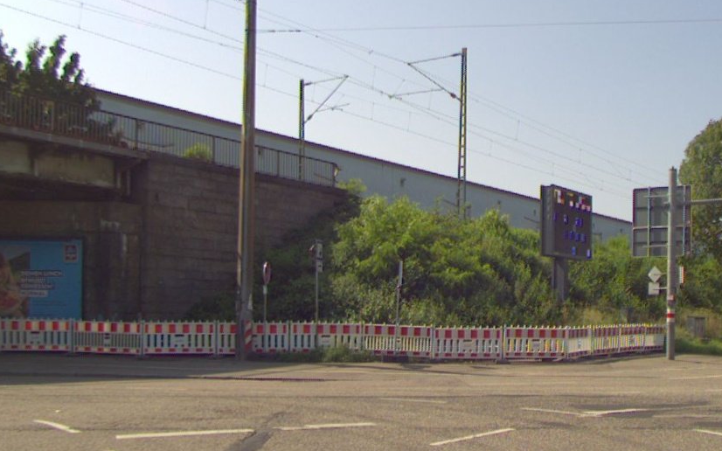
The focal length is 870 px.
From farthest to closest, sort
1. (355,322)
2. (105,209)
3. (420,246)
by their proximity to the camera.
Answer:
1. (420,246)
2. (105,209)
3. (355,322)

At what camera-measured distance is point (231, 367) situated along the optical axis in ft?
74.2

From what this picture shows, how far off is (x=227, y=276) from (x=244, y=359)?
271 inches

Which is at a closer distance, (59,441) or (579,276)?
(59,441)

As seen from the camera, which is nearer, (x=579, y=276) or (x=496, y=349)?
(x=496, y=349)

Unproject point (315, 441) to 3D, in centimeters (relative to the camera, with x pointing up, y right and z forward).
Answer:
(-215, -47, 886)

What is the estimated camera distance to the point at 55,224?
2810 centimetres

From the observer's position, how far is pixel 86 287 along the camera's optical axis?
2778 centimetres

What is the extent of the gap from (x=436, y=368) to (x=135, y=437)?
48.1 feet

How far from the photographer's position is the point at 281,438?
9076 millimetres

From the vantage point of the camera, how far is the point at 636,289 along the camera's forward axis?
42419 mm

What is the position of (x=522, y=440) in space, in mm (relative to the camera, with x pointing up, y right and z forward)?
(-2125, 1660, 8684)

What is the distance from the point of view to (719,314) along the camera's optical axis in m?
46.5

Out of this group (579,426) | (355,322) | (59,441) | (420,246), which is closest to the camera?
(59,441)

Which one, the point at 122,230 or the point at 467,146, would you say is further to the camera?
the point at 467,146

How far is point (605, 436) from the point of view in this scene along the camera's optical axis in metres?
8.86

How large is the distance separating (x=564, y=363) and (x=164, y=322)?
1195cm

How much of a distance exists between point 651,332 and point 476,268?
722 centimetres

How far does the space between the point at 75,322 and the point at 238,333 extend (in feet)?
16.4

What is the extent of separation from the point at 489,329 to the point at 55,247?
13.8 meters

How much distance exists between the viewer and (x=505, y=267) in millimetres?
34048

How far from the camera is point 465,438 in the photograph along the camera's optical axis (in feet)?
29.2

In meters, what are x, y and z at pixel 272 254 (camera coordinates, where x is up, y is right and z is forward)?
(-0.98, -2.97, 29.91)
